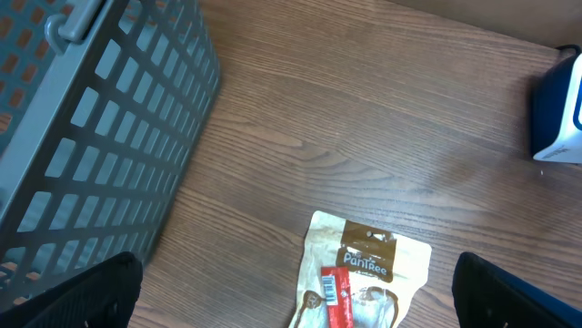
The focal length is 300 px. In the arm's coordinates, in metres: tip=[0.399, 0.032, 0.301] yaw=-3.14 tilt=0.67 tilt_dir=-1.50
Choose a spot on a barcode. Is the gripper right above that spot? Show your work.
Barcode: at (328, 279)
Where the gripper would land: (303, 237)
Offset right in the picture ~ 0.031 m
Offset up in the picture ~ -0.048 m
Picture right, in the arm's axes = (cos(yaw), sin(yaw)) = (cos(-3.14), sin(-3.14)) = (-1.000, -0.002)
Picture up, in the arm's axes = (-sin(yaw), cos(yaw)) = (0.002, -1.000)
Move = offset right * picture right + offset up * picture up = 0.031 * (-1.000, -0.002) + (-0.048) * (0.002, -1.000) = (-0.031, 0.048) m
Target = tip + move = (0.399, 0.032) + (-0.031, 0.048) = (0.368, 0.080) m
Distance to move = sqrt((-0.031)**2 + 0.048**2) = 0.057 m
Lined up (within 0.02 m)? 0.057 >= 0.02, so no
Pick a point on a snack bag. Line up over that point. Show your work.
Snack bag: at (370, 261)
Where the gripper would land: (303, 237)
Offset right in the picture ~ 0.084 m
Offset up in the picture ~ -0.026 m
Picture right, in the arm's axes = (cos(yaw), sin(yaw)) = (cos(-3.14), sin(-3.14)) = (-1.000, -0.002)
Picture up, in the arm's axes = (-sin(yaw), cos(yaw)) = (0.002, -1.000)
Move = offset right * picture right + offset up * picture up = 0.084 * (-1.000, -0.002) + (-0.026) * (0.002, -1.000) = (-0.084, 0.026) m
Target = tip + move = (0.399, 0.032) + (-0.084, 0.026) = (0.315, 0.058) m
Distance to move = sqrt((-0.084)**2 + 0.026**2) = 0.088 m
Lined up already (within 0.02 m)? 0.088 >= 0.02, so no
